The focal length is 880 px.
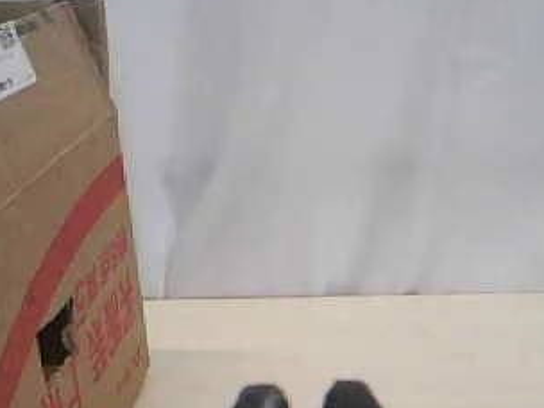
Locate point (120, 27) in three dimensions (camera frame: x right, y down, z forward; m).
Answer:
(-0.108, -0.126, 0.641)

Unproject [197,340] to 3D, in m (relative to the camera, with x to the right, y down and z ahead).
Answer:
(-0.054, 0.100, 0.637)

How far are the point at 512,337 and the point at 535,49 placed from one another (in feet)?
0.674

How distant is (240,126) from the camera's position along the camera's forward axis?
665 mm

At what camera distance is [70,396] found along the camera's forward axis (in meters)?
0.444

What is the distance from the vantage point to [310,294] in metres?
0.707

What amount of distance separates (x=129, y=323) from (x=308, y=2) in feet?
0.845

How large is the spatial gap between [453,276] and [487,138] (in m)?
0.113

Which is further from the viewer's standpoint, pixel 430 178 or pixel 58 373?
pixel 430 178

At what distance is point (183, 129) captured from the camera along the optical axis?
0.666 meters

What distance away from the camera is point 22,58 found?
1.389ft

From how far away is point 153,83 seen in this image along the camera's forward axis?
65.5 cm

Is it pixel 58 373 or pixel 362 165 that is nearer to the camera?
pixel 58 373

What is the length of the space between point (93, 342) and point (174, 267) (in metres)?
0.225

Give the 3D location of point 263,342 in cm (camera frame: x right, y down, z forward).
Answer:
(-0.6, 10.0, 62.9)

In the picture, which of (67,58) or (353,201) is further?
(353,201)

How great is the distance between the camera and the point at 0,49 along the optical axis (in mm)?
410

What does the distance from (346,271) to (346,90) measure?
145mm

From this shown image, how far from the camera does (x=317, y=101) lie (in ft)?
2.148

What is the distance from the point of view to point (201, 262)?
2.303ft

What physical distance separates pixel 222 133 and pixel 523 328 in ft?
0.864
